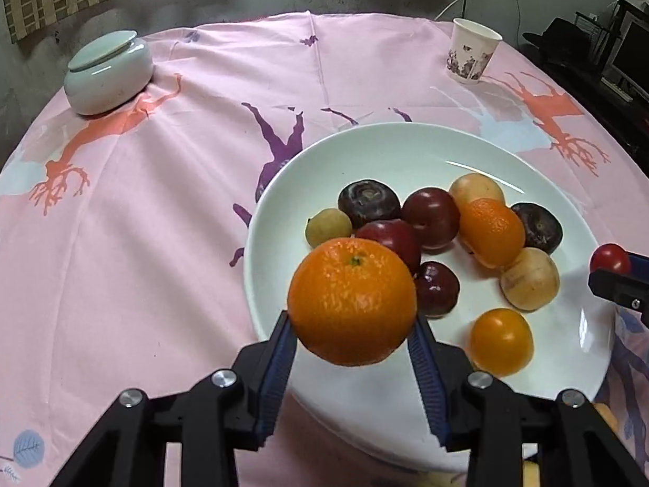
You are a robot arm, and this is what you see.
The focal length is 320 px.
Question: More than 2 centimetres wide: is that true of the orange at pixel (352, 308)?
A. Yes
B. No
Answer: A

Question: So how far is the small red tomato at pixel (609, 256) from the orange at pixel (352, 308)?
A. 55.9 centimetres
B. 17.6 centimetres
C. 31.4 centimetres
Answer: B

